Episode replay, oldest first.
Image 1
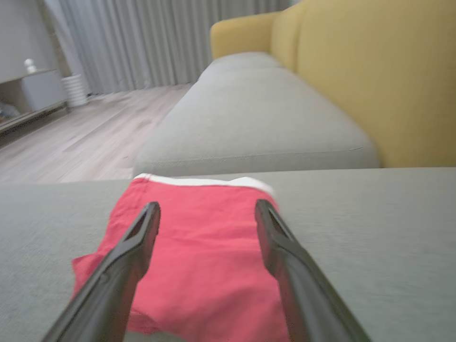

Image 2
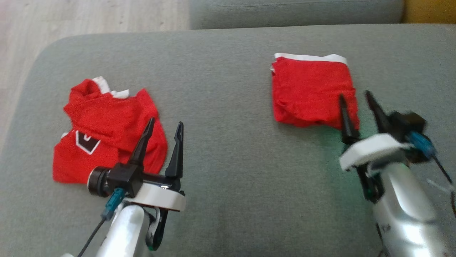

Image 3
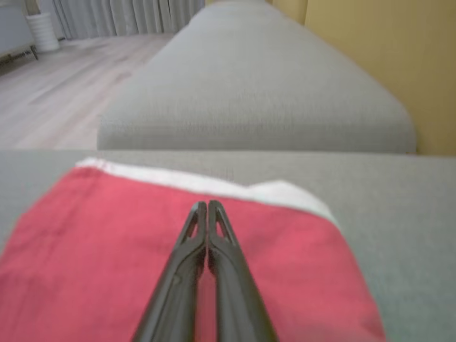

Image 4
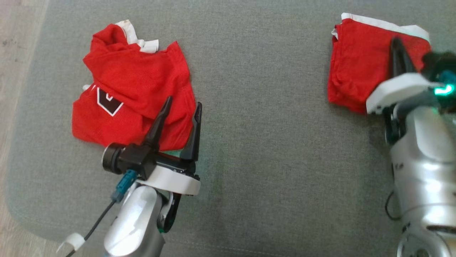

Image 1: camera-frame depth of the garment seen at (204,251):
15.7 cm.
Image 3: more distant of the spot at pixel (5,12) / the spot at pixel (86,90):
The spot at pixel (5,12).
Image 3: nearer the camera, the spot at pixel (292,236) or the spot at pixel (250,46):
The spot at pixel (292,236).
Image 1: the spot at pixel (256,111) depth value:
64.2 cm.
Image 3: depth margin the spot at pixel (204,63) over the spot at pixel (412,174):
31.1 cm.
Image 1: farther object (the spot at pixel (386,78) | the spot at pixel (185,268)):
The spot at pixel (386,78).
